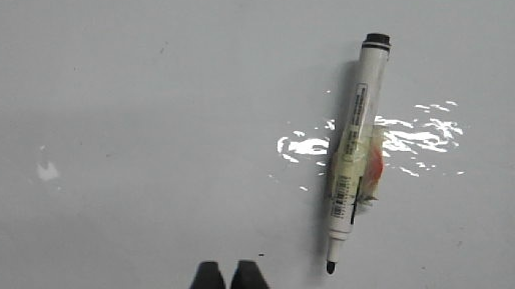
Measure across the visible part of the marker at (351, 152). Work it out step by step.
Actual size: about 13.5 cm
Edge pixels: (328, 272), (376, 33)
Size in the image = sqrt((376 - 328)^2 + (272 - 33)^2) = 244 px
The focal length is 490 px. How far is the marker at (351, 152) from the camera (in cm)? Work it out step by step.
Depth = focal length * actual size / size in the image = 490 * 13.5 / 244 = 27.1 cm
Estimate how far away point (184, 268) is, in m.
0.30
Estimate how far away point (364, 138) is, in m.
0.27
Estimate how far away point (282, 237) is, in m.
0.30
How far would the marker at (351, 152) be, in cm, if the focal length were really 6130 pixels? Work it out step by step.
Depth = focal length * actual size / size in the image = 6130 * 13.5 / 244 = 339.2 cm
